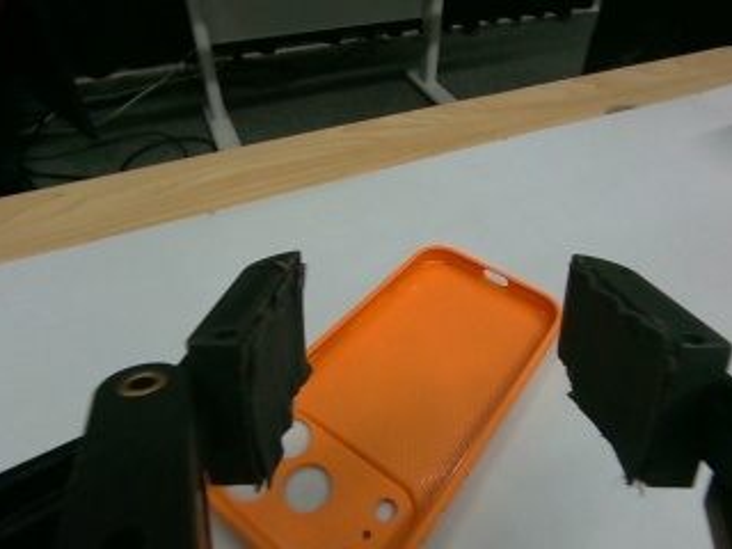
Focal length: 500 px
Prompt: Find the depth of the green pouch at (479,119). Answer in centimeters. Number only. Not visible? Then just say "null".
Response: null

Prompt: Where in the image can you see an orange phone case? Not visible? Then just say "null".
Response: (424,378)

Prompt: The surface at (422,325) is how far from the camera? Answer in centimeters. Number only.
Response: 21.9

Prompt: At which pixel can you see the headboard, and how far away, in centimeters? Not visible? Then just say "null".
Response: null

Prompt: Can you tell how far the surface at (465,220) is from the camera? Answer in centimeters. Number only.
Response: 27.4

